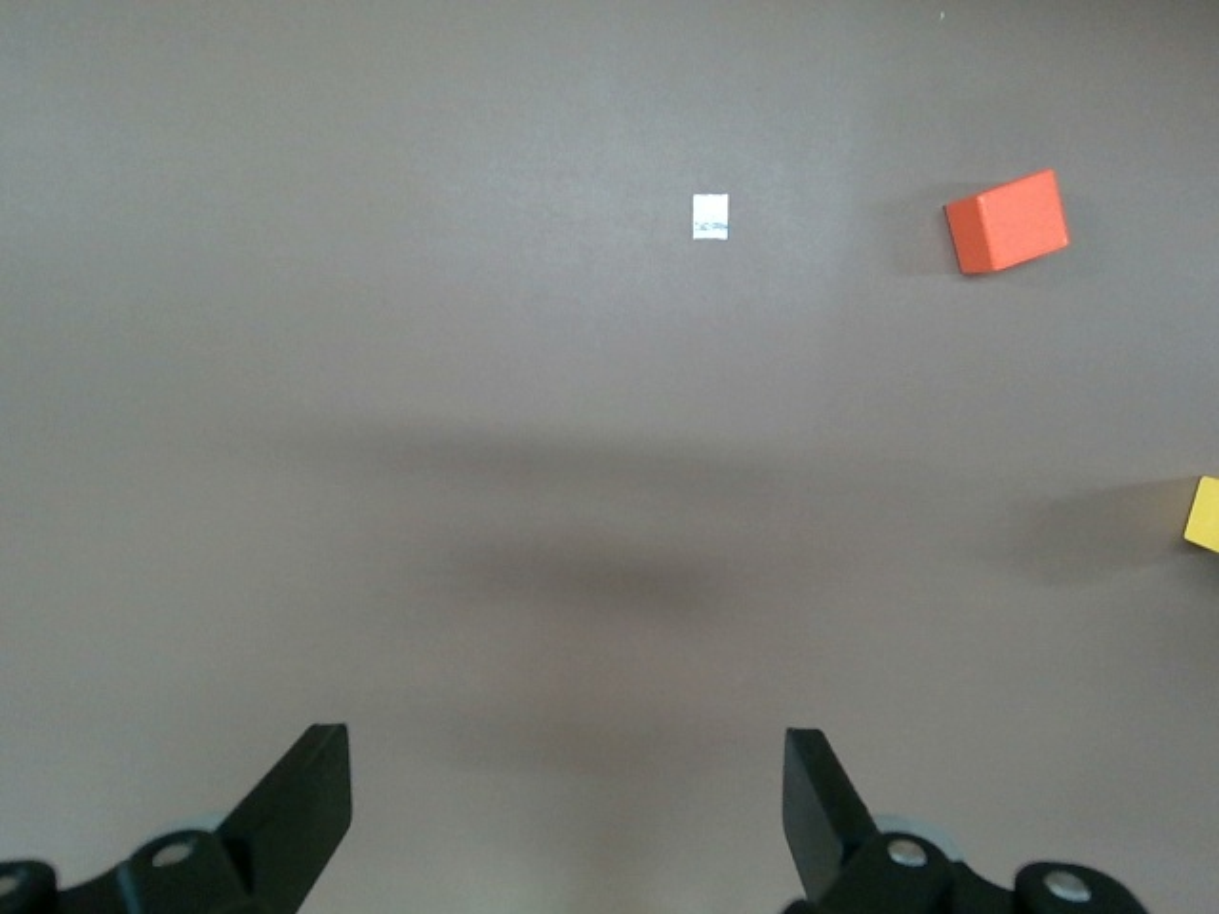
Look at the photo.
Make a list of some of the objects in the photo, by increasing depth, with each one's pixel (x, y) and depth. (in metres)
- orange block: [1000, 227]; 0.469 m
- small white sticker: [711, 212]; 0.511 m

